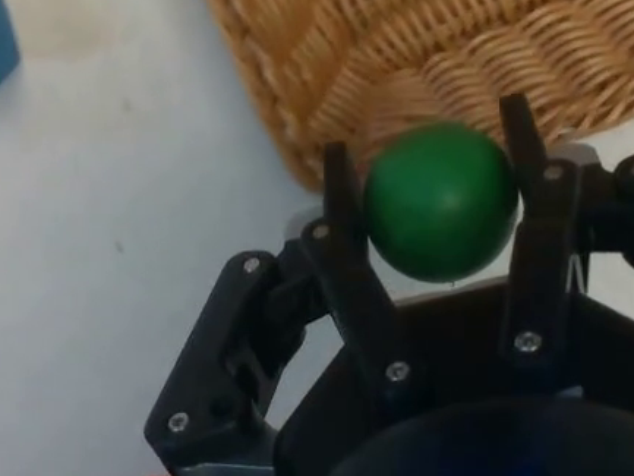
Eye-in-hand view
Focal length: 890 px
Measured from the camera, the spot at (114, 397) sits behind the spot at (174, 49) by 9.6 cm.
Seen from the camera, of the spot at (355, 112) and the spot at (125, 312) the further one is the spot at (125, 312).
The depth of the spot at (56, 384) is 45.4 cm.
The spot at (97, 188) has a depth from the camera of 39.5 cm.
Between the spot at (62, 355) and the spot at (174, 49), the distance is 17.1 cm.
